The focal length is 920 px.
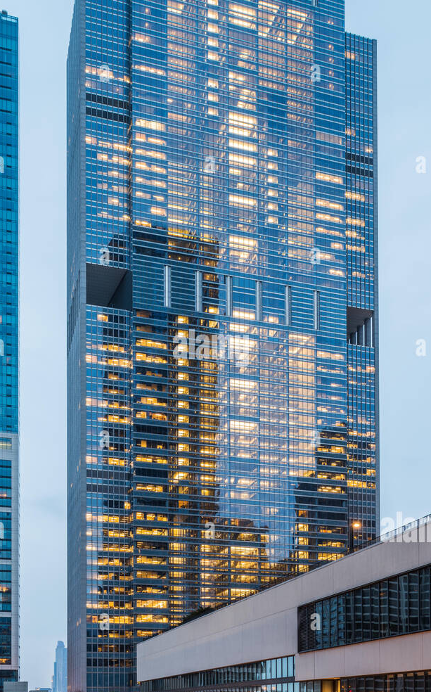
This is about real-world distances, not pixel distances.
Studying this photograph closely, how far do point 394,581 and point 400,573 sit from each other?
0.81 metres

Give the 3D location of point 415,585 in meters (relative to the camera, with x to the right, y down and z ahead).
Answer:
(7.37, 8.82, 33.37)

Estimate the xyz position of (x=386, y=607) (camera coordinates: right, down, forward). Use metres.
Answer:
(6.70, 10.26, 35.53)

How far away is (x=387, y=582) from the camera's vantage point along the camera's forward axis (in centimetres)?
3576

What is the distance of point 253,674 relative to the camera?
52.6 m

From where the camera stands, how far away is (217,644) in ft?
198

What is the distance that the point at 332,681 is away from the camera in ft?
136

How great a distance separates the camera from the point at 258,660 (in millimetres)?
51445

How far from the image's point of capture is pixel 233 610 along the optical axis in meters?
57.3

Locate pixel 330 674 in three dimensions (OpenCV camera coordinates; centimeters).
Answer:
(520, 1491, 4104)

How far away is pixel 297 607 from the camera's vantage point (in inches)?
1784

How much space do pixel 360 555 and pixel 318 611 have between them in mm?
5530

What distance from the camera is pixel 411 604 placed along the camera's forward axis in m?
33.4

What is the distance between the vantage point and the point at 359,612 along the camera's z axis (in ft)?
124

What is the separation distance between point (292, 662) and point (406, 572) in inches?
569

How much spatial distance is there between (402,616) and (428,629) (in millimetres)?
2149
